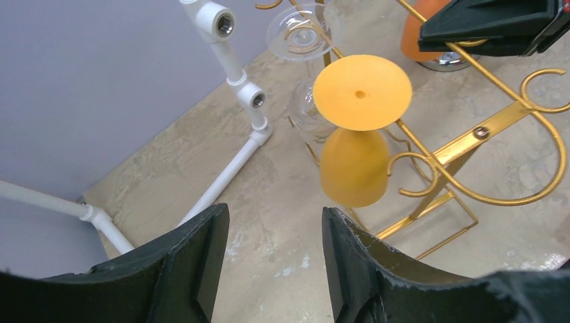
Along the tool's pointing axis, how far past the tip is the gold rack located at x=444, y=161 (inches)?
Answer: 2 inches
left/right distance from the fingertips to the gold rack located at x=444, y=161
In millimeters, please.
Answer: right: 114 millimeters
